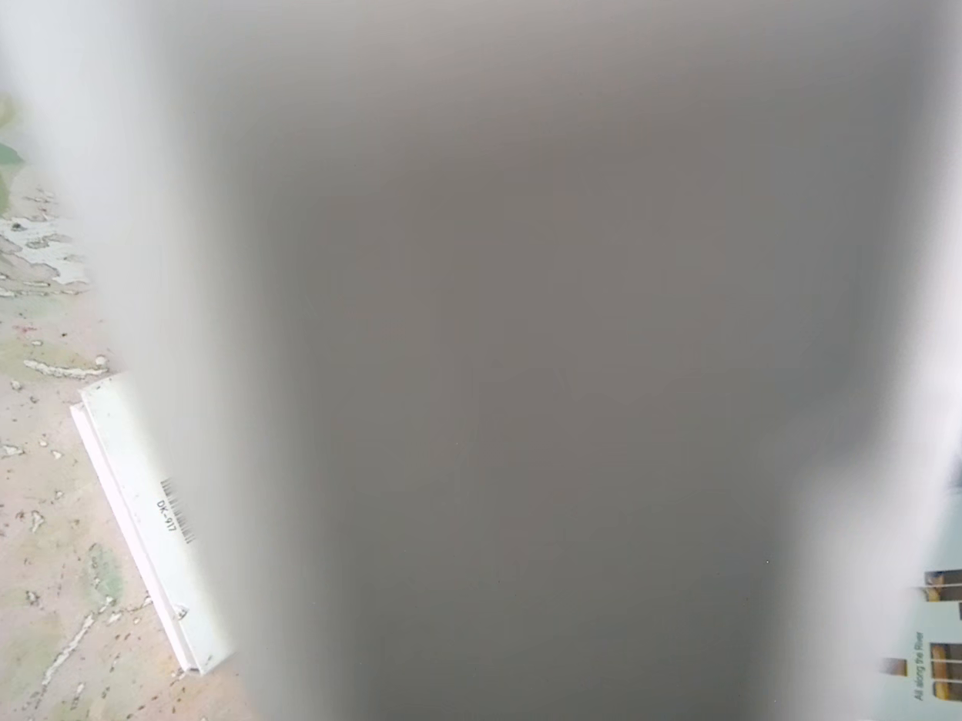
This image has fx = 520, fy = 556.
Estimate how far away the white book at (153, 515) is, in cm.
31.3
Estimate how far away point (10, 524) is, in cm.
29.3
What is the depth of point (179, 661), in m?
0.320
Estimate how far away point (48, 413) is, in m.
0.321
